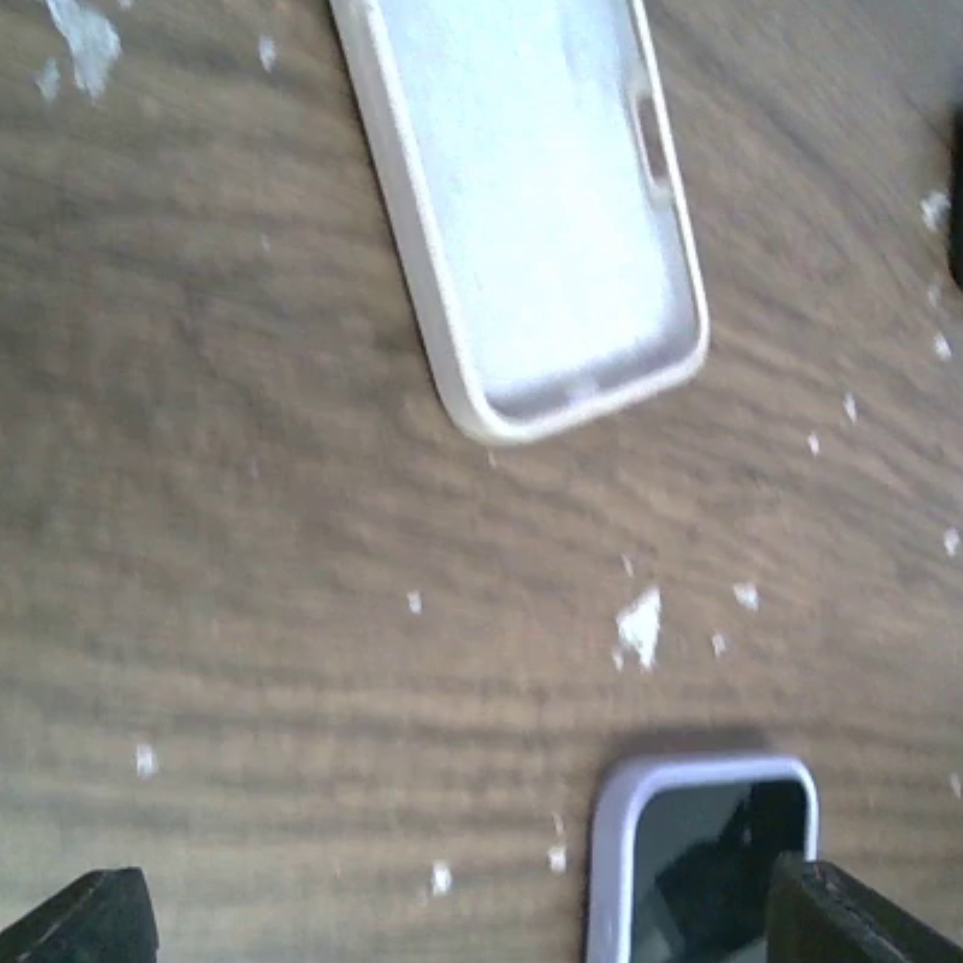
> Gripper-frame vertical error to the phone case @ (518, 123)? Round it.
On the wrist cam picture, the phone case @ (518, 123) is away from where the fingers aim, vertically, by 8 cm up.
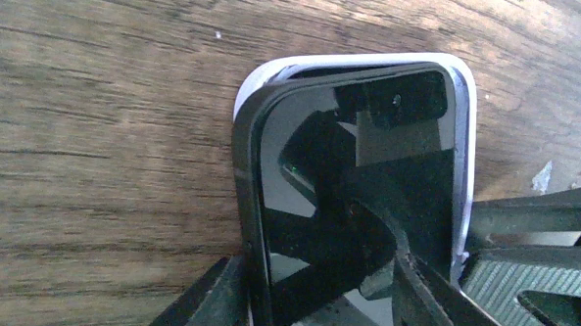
> Gripper-frame vertical error to the phone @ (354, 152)? Round it.
On the wrist cam picture, the phone is away from where the fingers aim, vertically, by 3 cm up.
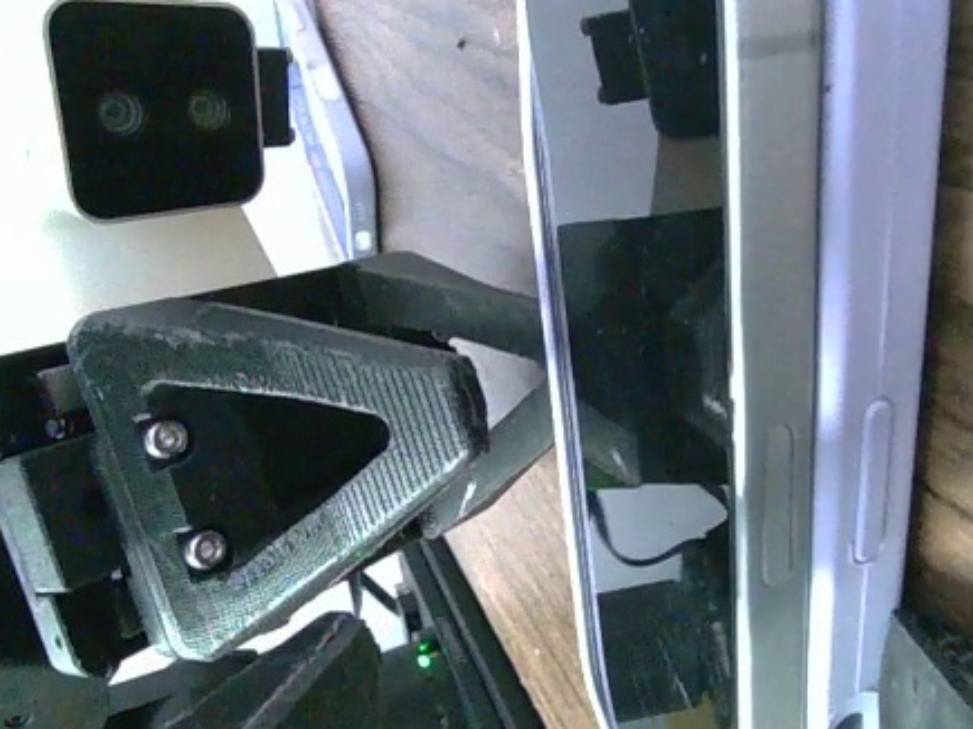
> Gripper-frame vertical error to the phone @ (732, 126)? Round it.
On the wrist cam picture, the phone @ (732, 126) is away from where the fingers aim, vertically, by 6 cm up.
